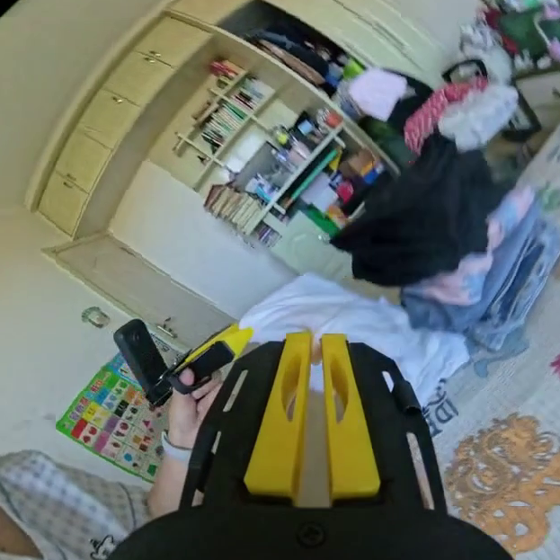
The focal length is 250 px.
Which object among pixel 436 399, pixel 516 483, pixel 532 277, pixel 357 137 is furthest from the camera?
pixel 357 137

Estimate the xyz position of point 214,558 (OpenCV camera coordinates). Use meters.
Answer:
(-0.016, 0.053, 0.029)

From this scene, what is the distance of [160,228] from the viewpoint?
2.220 meters

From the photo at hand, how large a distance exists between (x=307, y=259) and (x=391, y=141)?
3.307 feet

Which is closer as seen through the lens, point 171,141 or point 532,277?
point 532,277

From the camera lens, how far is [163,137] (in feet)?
6.500

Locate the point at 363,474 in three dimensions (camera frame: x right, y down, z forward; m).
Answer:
(0.020, 0.048, 0.048)

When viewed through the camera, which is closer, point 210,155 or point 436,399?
point 436,399

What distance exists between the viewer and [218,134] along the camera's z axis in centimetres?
187.9

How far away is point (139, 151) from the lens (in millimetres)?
1923

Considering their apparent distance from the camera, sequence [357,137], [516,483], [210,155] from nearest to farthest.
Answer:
[516,483], [357,137], [210,155]

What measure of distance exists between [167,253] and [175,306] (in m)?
0.571

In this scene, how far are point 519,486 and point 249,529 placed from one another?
337mm

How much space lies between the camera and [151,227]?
7.283 feet

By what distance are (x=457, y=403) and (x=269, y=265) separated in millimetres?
2047

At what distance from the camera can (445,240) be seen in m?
0.292

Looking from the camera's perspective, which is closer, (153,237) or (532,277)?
(532,277)

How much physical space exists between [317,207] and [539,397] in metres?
1.927

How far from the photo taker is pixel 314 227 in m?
1.824

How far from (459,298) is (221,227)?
2.100 m

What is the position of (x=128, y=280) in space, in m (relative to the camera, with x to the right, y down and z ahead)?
(-1.214, -0.053, 1.885)

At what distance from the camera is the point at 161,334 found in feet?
5.267

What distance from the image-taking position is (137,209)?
2.175m
